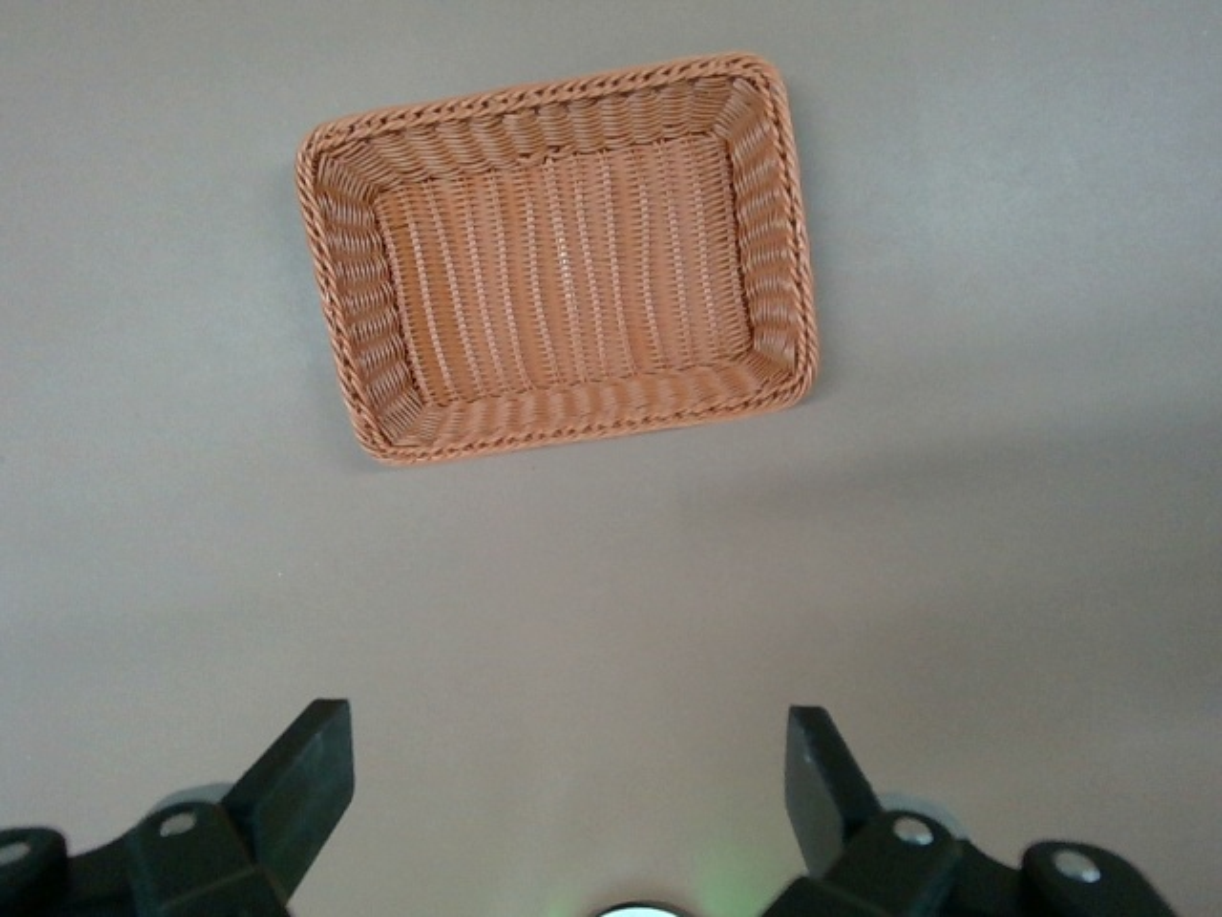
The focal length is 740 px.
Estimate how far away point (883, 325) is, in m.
0.59
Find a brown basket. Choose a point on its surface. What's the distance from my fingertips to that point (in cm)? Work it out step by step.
Where the fingertips would meet: at (570, 746), depth ≈ 16.4 cm
Brown basket: at (554, 262), depth ≈ 57.8 cm
Ahead = object depth - fingertip depth = 57.8 - 16.4 = 41.4 cm
Right of the fingertips ≈ -3.8 cm
Down from the fingertips ≈ -22.2 cm
Distance = √(ahead² + right² + down²) = √(41.4² + (-3.8)² + (-22.2)²) = 47.1 cm
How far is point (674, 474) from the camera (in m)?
0.61
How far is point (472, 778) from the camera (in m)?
0.67
